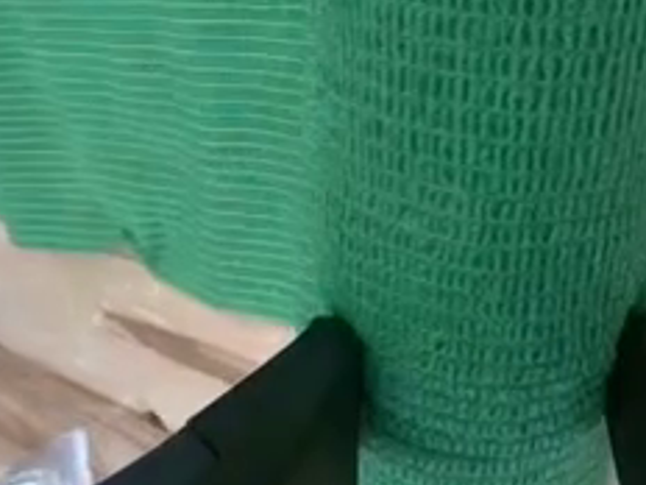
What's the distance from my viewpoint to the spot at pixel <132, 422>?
~10.2 inches.
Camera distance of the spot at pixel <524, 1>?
~3.1 inches.
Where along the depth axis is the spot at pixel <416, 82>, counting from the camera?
~3.3 inches.
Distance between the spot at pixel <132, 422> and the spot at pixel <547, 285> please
~7.5 inches.
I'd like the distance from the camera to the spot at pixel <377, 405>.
~4.1 inches.
